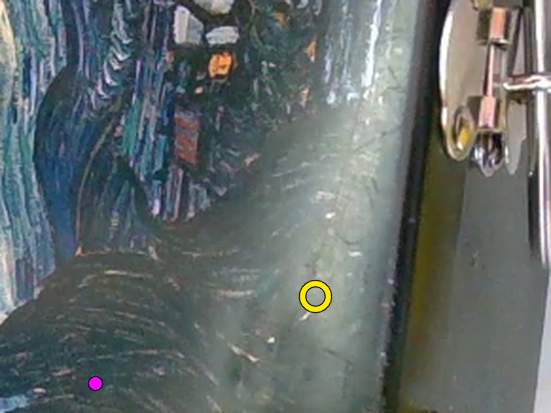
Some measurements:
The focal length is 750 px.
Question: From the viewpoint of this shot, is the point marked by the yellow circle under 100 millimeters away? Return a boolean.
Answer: True

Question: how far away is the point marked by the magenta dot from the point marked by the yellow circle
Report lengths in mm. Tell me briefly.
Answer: approx 35 millimeters

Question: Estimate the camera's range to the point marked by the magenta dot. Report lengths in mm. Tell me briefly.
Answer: Approximately 99 millimeters.

